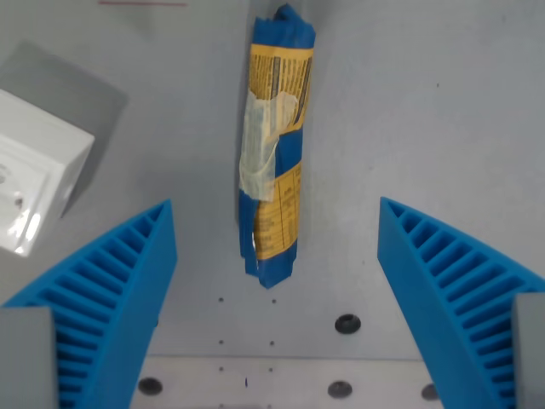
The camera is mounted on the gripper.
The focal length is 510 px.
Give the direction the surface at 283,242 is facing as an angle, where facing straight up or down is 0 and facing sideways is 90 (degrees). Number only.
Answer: 43
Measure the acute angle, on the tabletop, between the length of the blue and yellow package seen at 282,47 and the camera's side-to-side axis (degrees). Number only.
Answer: 88
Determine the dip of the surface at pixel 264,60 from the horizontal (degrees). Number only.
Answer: 50
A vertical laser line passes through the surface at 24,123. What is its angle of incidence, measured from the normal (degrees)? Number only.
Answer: 88
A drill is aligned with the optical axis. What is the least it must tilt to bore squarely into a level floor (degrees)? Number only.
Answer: 26
